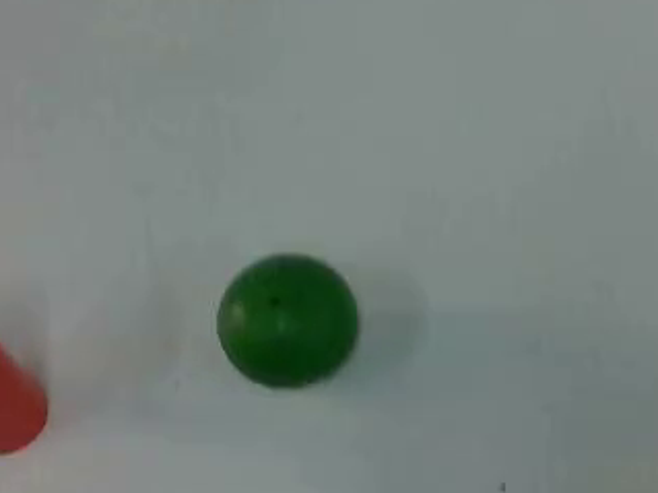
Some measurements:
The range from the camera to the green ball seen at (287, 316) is 37 cm.
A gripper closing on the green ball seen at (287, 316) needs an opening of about 4 cm.
